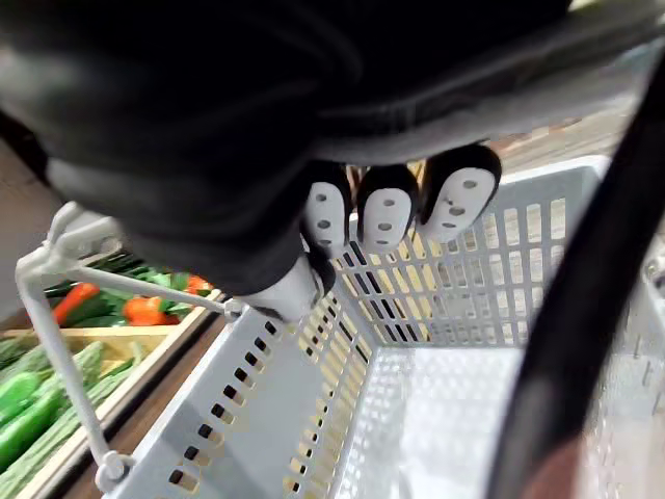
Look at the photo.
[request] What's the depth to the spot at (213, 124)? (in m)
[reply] About 0.051 m.
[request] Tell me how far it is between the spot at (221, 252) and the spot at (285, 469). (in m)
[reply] 0.247 m or so.
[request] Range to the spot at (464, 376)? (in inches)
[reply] It's about 13.0 in away.
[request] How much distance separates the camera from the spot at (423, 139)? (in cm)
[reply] Around 6.8 cm.
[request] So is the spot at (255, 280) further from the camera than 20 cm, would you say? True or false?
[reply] False.
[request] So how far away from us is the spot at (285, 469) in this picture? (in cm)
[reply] Its depth is about 25.6 cm.
